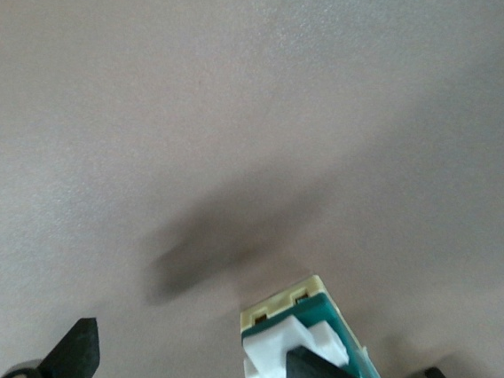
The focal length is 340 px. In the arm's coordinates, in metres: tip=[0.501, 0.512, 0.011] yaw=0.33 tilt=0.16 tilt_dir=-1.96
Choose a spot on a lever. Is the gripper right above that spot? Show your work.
Lever: at (278, 356)
Going straight down, the gripper lands at: (203, 309)
Gap right in the picture ≈ 0.036 m
Gap up in the picture ≈ 0.001 m
Picture right, in the arm's axes = (cos(yaw), sin(yaw)) = (cos(0.33), sin(0.33)) = (0.946, 0.324)
Picture up, in the arm's axes = (-sin(yaw), cos(yaw)) = (-0.324, 0.946)
Move = gap right × picture right + gap up × picture up = 0.036 × (0.946, 0.324) + 0.001 × (-0.324, 0.946) = (0.034, 0.013) m
Goal = tip + move = (0.501, 0.512) + (0.034, 0.013) = (0.535, 0.525) m
Length of the move = √(0.034² + 0.013²) = 0.036 m
Lined up (within 0.02 m)? 0.036 ≥ 0.02, so no
